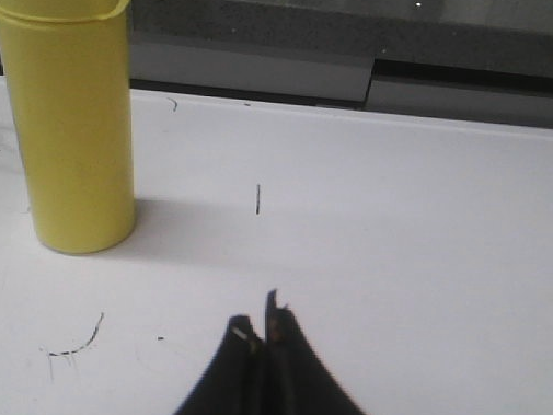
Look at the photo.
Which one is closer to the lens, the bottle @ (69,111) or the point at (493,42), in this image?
The bottle @ (69,111)
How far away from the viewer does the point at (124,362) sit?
270 millimeters
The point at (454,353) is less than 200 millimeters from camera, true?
No
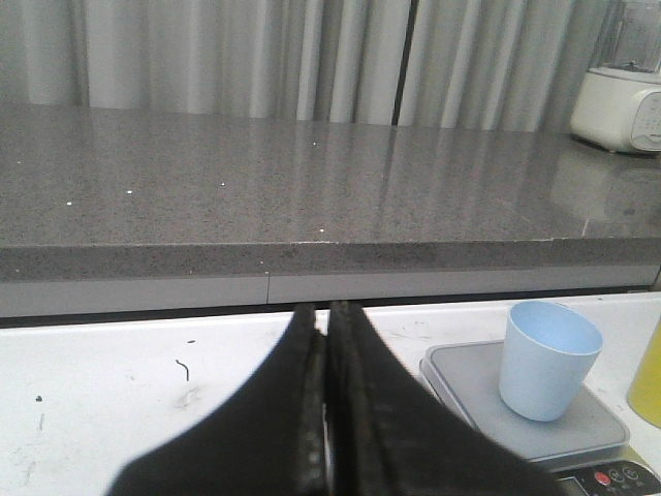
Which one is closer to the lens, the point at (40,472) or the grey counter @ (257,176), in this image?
The point at (40,472)
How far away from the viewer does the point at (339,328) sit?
110 millimeters
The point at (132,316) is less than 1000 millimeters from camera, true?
Yes
